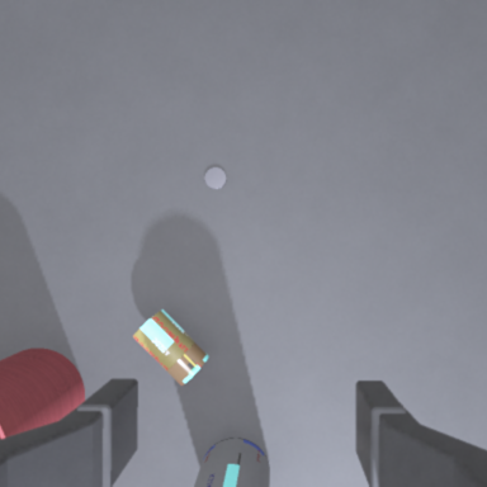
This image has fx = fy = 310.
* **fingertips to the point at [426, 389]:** 0.257 meters
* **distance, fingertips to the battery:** 0.180 meters
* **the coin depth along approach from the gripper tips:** 0.185 meters
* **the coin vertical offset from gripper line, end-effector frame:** up 0.121 meters
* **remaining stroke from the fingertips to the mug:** 0.125 meters
